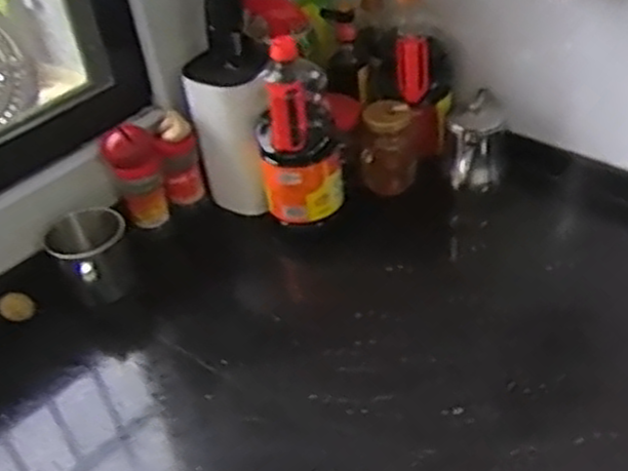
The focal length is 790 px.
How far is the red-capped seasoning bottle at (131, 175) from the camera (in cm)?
113.0
